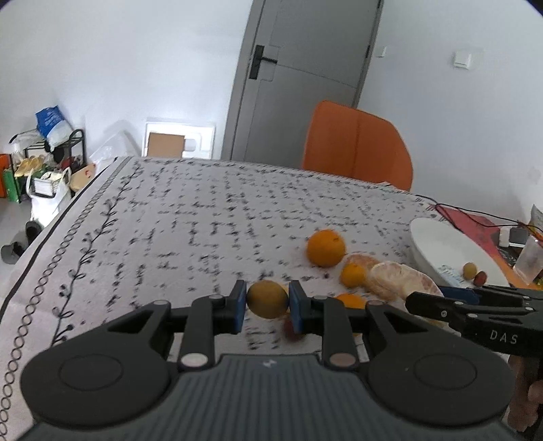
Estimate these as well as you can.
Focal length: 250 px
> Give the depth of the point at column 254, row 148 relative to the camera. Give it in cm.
~165.4 centimetres
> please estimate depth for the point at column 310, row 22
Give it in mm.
~1223 millimetres
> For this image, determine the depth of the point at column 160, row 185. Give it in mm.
~340 millimetres
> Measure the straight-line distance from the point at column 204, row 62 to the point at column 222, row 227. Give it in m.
~1.460 metres
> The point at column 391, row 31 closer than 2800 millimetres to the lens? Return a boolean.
true
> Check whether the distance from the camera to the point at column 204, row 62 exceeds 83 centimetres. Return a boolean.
true
